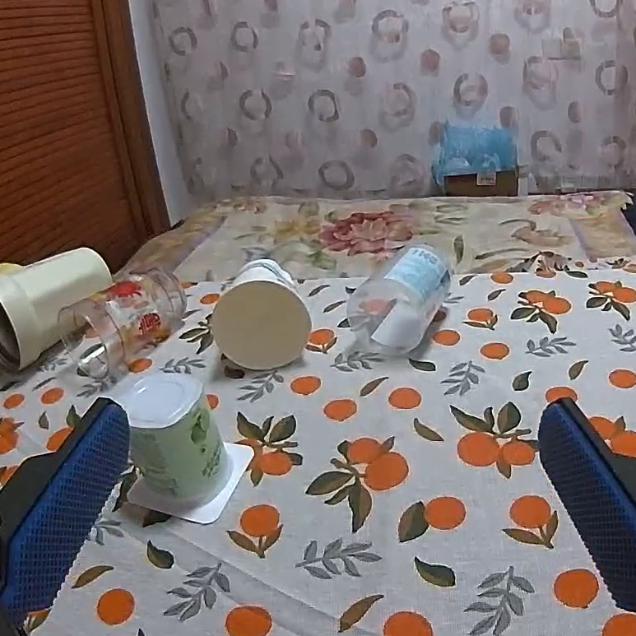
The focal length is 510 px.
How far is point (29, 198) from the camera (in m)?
1.043
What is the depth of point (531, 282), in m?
0.432
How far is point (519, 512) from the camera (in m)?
0.218
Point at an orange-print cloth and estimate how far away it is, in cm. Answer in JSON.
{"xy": [393, 594], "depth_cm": 18.9}
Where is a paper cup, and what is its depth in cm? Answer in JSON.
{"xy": [261, 316], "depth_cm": 35.6}
